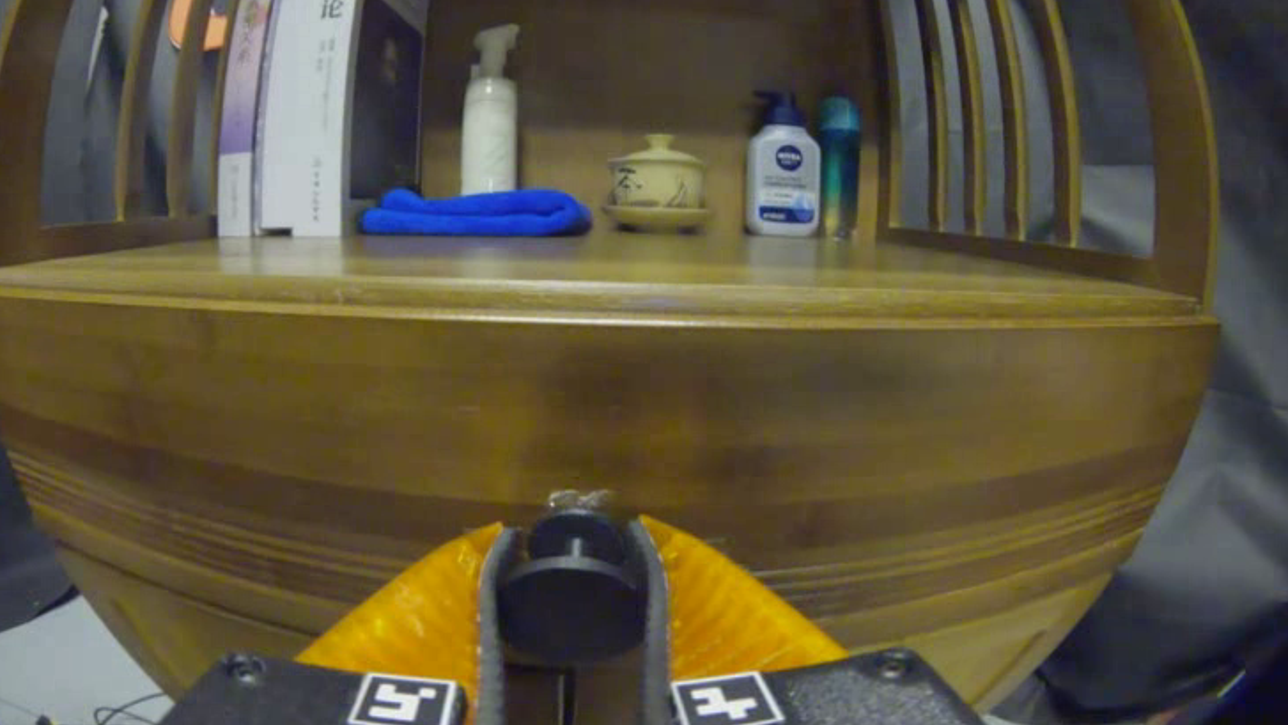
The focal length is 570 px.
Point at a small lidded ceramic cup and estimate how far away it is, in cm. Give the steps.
Position in the image: (658, 183)
Edges: (610, 182), (704, 182)
Size in the image = 704 - 610 = 94 px
Actual size ≈ 6.9 cm
Depth = focal length * actual size / size in the image = 570 * 6.9 / 94 = 41.8 cm
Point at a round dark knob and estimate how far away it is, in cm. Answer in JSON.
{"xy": [569, 580], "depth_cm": 10.2}
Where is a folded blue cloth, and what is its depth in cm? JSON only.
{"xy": [477, 213], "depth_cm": 34.1}
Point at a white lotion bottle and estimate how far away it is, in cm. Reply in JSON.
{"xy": [782, 169], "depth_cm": 43.5}
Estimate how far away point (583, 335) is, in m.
0.135
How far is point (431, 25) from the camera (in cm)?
44.9
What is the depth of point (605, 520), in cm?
12.9
